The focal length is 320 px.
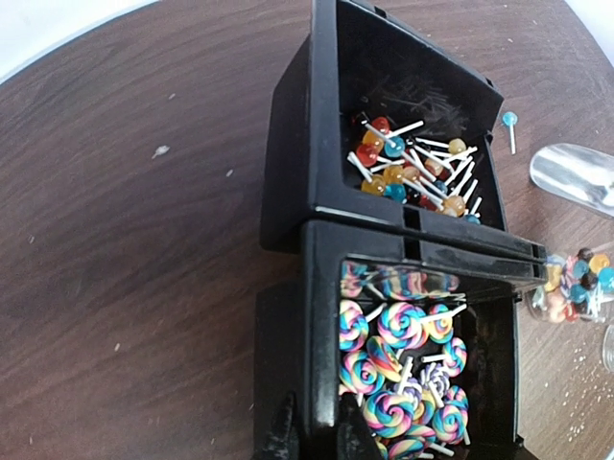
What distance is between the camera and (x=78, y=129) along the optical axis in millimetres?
203

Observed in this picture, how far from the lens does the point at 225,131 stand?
222 mm

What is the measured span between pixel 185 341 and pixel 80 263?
0.316 feet

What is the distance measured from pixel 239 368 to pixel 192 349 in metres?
0.033

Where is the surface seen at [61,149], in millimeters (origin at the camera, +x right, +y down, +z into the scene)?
(-203, -73, 198)

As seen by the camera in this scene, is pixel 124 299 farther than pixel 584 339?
No

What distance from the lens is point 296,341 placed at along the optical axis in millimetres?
78

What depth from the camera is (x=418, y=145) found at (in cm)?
21.9

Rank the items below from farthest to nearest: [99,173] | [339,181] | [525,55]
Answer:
[525,55]
[99,173]
[339,181]

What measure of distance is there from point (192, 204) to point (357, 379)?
15.2cm

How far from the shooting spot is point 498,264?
0.393 ft

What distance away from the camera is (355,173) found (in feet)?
0.640

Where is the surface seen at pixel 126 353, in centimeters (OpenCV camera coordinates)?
(-12.7, 7.7, 18.4)

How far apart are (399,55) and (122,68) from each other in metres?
0.226

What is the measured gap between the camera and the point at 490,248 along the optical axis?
4.60 inches

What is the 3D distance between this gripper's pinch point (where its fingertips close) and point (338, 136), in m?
0.084

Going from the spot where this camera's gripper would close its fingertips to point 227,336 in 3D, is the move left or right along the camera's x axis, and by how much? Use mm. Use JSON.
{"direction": "left", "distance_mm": 57}

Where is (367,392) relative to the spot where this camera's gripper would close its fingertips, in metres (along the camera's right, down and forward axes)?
(0.025, 0.024, 0.055)

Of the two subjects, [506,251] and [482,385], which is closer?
[506,251]

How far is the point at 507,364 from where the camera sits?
169 mm

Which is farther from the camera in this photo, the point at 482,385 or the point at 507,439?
the point at 482,385

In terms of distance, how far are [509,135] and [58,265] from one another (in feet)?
1.333

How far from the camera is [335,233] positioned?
0.086 m

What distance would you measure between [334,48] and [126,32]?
252mm

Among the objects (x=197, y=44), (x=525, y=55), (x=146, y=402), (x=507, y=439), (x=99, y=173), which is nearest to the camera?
(x=507, y=439)

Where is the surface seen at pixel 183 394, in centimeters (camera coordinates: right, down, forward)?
(-8.7, 10.3, 18.6)

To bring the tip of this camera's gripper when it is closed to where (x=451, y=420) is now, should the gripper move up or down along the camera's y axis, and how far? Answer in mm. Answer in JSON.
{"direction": "down", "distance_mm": 52}
